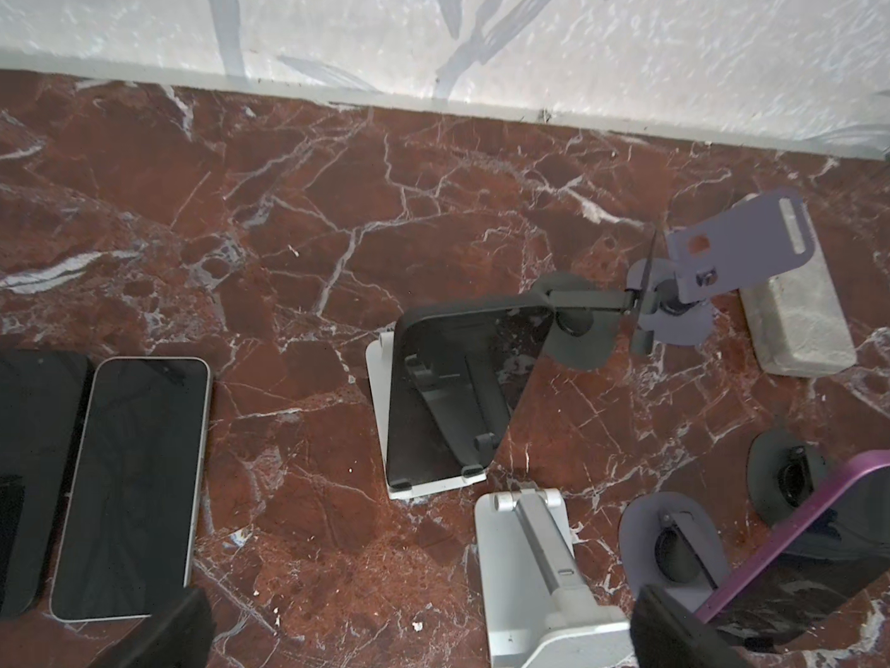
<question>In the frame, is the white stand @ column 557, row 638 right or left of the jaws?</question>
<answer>Right.</answer>
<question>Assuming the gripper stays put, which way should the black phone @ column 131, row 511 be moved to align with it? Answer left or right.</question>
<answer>Right.</answer>
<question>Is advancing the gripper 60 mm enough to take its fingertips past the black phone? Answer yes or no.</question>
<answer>No.</answer>
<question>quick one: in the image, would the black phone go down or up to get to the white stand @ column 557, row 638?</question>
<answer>Down.</answer>
